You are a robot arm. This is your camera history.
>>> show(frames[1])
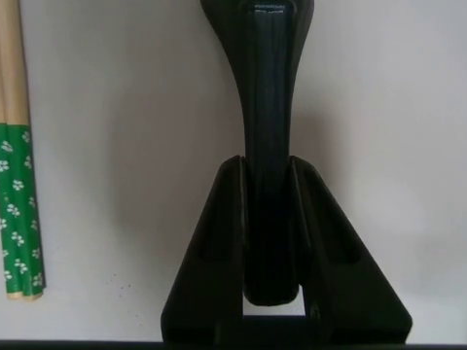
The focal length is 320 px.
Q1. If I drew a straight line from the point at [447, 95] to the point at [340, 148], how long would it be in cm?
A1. about 6.0cm

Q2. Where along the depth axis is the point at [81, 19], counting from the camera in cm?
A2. about 14.8cm

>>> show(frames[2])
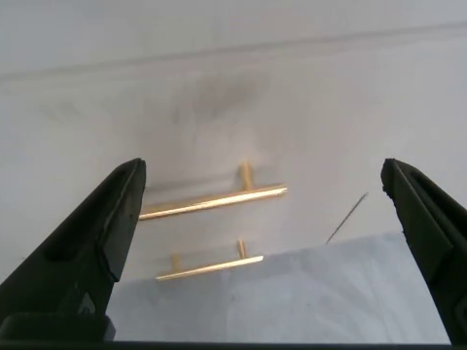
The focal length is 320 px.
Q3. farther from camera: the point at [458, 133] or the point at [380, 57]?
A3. the point at [458, 133]

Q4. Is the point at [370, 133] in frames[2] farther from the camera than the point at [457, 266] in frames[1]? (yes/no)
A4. yes

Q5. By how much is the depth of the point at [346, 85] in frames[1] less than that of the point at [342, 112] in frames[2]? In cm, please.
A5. 9.1cm

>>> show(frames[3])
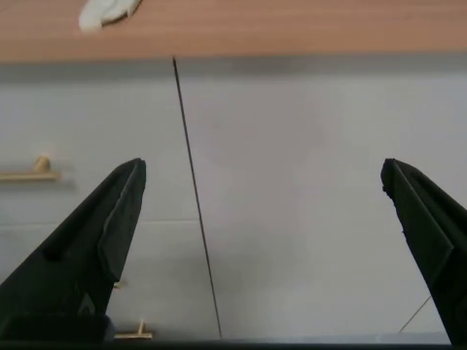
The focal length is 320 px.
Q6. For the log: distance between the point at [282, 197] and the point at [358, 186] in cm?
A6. about 9.6cm

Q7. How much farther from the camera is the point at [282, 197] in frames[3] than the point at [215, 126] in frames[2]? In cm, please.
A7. 17.6cm

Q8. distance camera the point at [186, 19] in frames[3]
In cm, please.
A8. about 22.9cm

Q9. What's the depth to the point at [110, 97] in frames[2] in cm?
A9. about 18.4cm

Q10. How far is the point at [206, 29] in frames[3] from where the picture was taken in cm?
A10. about 22.8cm

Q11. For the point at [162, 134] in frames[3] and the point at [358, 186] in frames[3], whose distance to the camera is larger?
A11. the point at [358, 186] in frames[3]

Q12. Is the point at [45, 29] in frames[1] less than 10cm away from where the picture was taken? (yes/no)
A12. no

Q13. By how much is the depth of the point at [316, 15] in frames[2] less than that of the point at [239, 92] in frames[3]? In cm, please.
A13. 11.3cm

